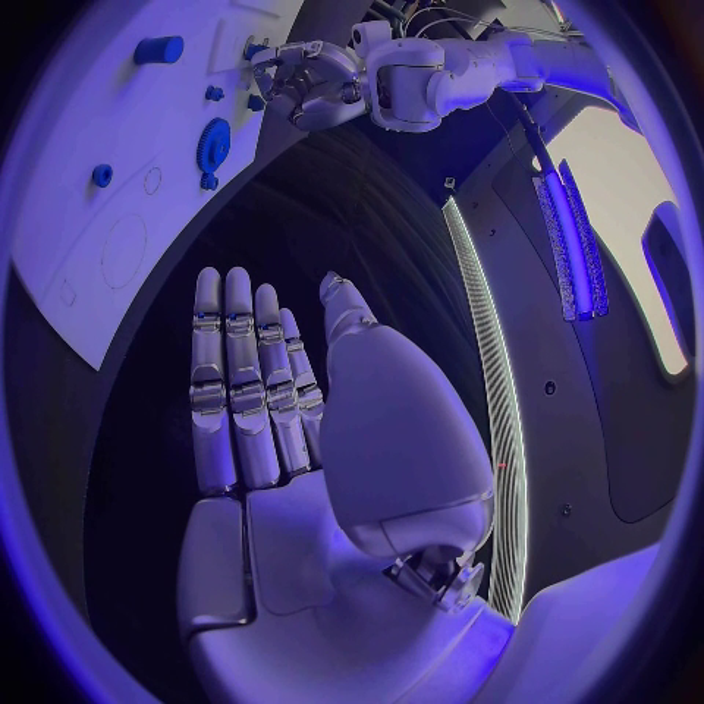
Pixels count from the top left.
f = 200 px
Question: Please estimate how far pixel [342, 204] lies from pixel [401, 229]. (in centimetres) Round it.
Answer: 51 cm

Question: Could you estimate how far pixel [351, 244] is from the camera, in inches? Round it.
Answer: 32 in

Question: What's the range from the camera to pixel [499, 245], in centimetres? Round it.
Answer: 151 cm

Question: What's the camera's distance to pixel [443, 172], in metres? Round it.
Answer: 2.23 m

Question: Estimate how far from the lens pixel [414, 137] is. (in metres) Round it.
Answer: 1.97 m

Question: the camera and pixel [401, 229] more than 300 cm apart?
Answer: no

